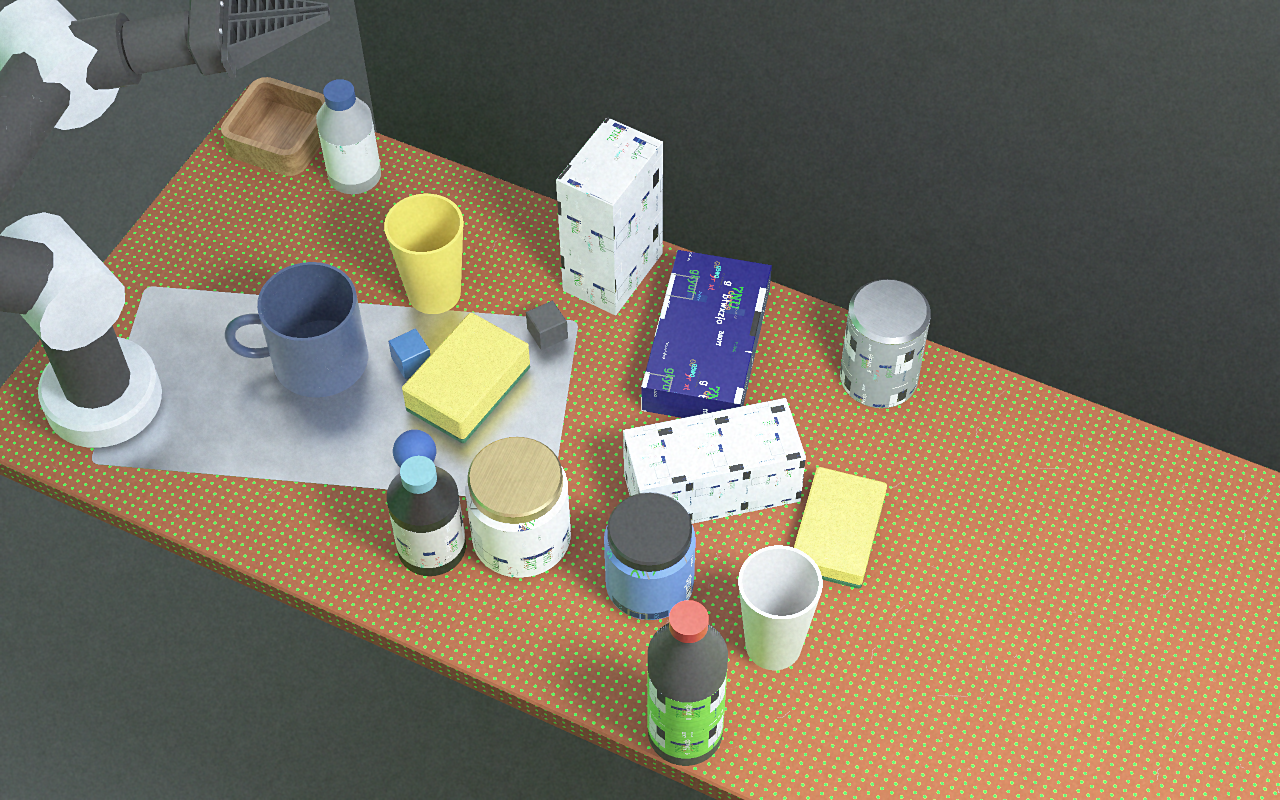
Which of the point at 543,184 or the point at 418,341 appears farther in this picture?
the point at 543,184

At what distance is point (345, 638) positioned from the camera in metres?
2.620

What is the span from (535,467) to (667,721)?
25.2cm

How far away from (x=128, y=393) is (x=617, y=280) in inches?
18.41

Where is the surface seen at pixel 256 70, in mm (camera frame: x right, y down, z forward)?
(-631, -542, 3213)

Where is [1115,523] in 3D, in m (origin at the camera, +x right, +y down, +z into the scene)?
(0.430, 0.112, 1.765)

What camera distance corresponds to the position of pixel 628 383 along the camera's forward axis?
1.855m

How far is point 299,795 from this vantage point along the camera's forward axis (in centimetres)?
249.3

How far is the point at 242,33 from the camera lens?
1.705 m

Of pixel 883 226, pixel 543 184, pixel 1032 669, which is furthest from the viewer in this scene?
pixel 543 184

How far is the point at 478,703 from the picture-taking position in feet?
8.414

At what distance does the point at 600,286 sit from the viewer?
6.153 ft

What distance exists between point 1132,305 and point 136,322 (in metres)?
1.016

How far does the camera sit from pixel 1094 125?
1.874 metres

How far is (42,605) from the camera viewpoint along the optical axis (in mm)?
2651

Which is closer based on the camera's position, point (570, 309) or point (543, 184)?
point (570, 309)

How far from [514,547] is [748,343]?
12.30 inches

